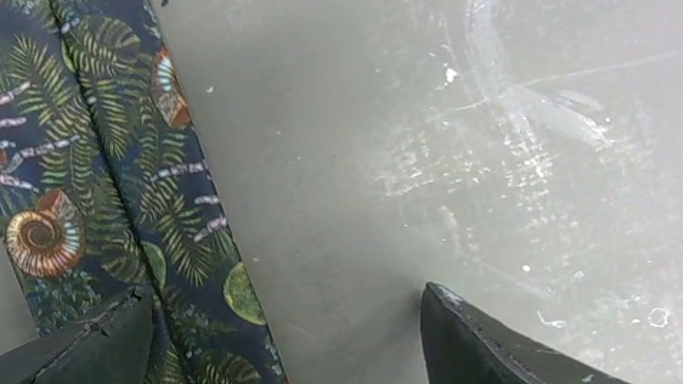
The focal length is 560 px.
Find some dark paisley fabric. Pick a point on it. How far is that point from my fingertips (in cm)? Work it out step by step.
Where the fingertips would meet: pixel (283, 301), depth: about 14.9 cm
Dark paisley fabric: pixel (50, 55), depth: about 13.0 cm
Ahead = object depth - fingertip depth = 13.0 - 14.9 = -1.9 cm
Right of the fingertips: about -5.4 cm
Down from the fingertips: about -6.0 cm
Distance = sqrt(ahead^2 + right^2 + down^2) = sqrt((-1.9)^2 + (-5.4)^2 + (-6.0)^2) = 8.3 cm
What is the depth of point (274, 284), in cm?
15.4
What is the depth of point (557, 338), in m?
0.149
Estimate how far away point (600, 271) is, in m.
0.146
